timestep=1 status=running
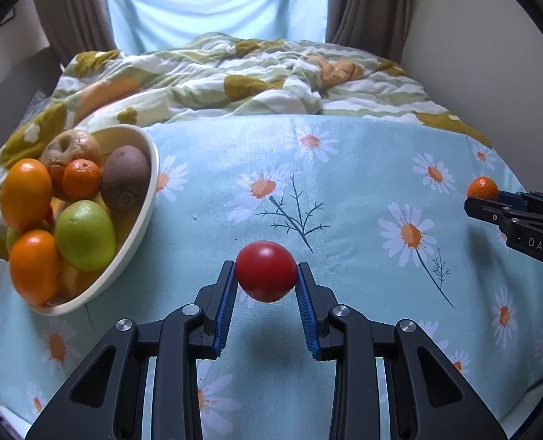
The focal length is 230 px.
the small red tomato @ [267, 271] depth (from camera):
104 millimeters.
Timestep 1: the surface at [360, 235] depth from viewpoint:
166 millimeters.
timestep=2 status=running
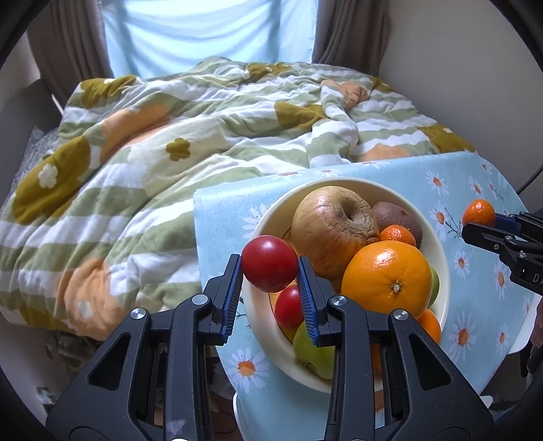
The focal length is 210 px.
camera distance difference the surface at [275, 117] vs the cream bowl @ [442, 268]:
424 millimeters.
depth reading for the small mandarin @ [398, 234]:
141 millimeters.
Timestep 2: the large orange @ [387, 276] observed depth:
90 millimeters.
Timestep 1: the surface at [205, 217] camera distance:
172 millimeters.
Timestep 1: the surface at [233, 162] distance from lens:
202 millimeters.
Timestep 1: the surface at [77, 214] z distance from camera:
112 millimeters.
